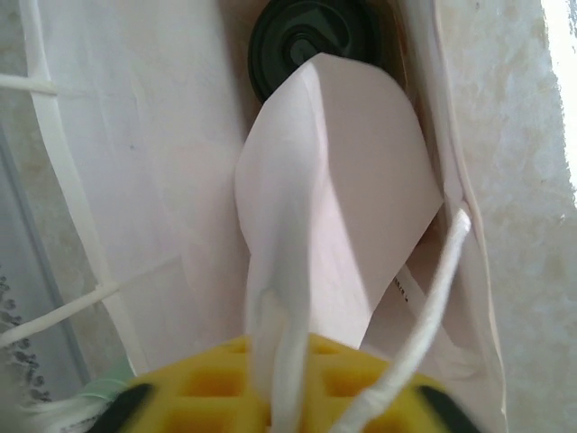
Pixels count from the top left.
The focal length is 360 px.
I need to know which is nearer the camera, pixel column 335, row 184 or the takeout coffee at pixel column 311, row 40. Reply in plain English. Pixel column 335, row 184 and the takeout coffee at pixel column 311, row 40 differ in depth, and the closer of them is pixel column 335, row 184.
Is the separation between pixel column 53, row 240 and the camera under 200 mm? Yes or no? no
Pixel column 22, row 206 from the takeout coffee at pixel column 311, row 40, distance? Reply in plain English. From pixel column 22, row 206 to the takeout coffee at pixel column 311, row 40 it is 512 mm.
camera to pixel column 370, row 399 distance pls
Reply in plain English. The camera is separated from pixel column 370, row 399 by 61 mm.
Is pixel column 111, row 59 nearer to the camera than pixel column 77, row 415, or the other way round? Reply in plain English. The nearer to the camera, of pixel column 77, row 415 and pixel column 111, row 59, is pixel column 111, row 59.
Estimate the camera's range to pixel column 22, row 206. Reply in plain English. As far as I can tell, pixel column 22, row 206 is 517 mm from the camera.
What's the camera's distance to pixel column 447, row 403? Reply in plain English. From the lens, pixel column 447, row 403 is about 59 mm away.
